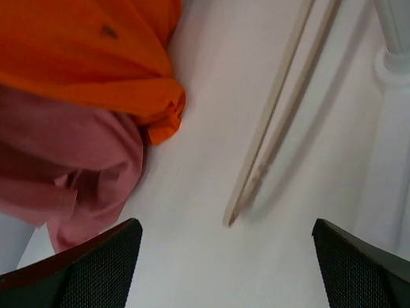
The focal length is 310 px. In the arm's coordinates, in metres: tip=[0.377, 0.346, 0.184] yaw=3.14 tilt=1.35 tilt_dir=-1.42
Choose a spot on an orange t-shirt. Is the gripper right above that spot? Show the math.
Orange t-shirt: at (76, 52)
Going straight down, the gripper lands at: (336, 270)
Error right in the picture ≈ -0.194 m
Error up in the picture ≈ 0.228 m
Picture right, in the arm's axes = (cos(yaw), sin(yaw)) = (cos(3.14), sin(3.14)) = (-1.000, 0.002)
Picture up, in the arm's axes = (-sin(yaw), cos(yaw)) = (-0.002, -1.000)
Move = error right × picture right + error up × picture up = -0.194 × (-1.000, 0.002) + 0.228 × (-0.002, -1.000) = (0.194, -0.228) m
Target = tip + move = (0.377, 0.346) + (0.194, -0.228) = (0.571, 0.118) m
Distance to move = √(0.194² + (-0.228)²) = 0.299 m
Lined up (within 0.02 m)? 0.299 ≥ 0.02, so no
